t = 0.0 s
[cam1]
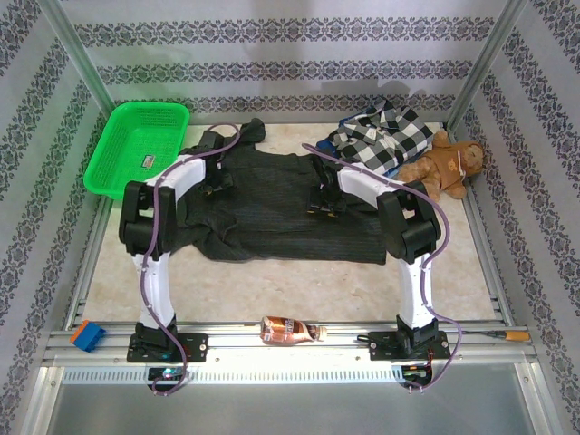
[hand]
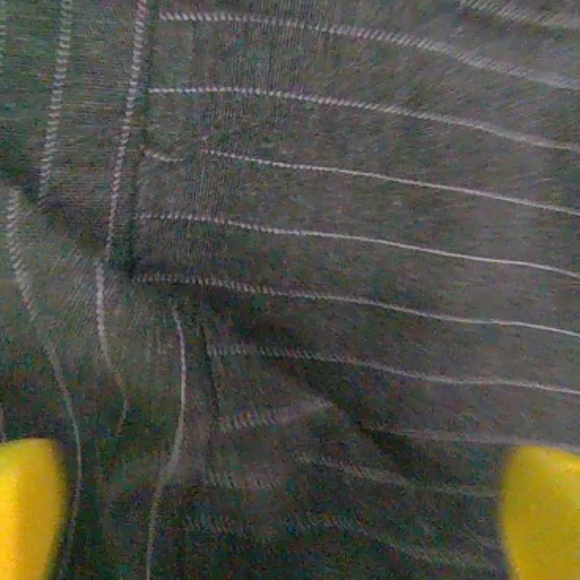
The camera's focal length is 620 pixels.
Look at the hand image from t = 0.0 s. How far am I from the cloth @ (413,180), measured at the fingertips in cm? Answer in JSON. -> {"estimate_cm": 5.8}
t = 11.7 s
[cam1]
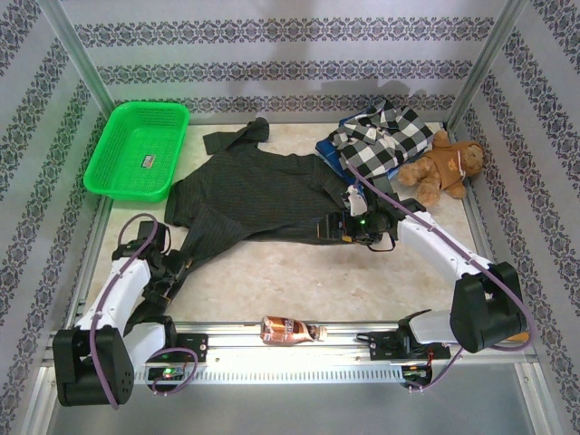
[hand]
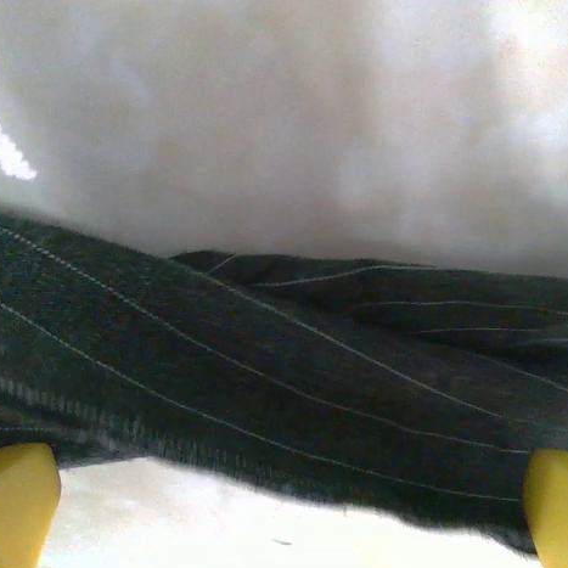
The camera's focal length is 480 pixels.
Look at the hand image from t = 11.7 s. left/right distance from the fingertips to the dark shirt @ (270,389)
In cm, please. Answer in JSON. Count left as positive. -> {"left_cm": 0.4}
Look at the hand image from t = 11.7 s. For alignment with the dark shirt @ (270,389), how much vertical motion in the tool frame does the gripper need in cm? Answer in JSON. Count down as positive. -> {"down_cm": -1.2}
